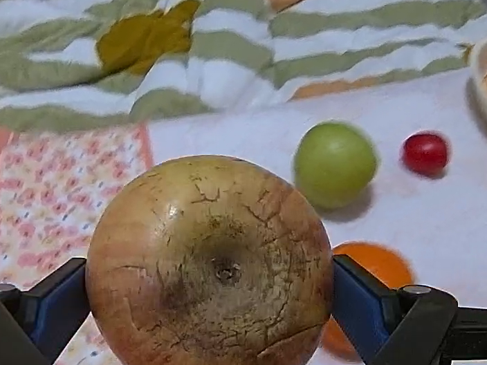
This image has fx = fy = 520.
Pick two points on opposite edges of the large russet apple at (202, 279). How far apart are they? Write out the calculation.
Real span ≈ 6.3 cm
Edge pixels: (86, 279), (331, 279)
Span in pixels = 331 - 86 = 245 px
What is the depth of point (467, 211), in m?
0.322
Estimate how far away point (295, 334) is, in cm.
12.1
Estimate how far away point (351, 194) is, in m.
0.305
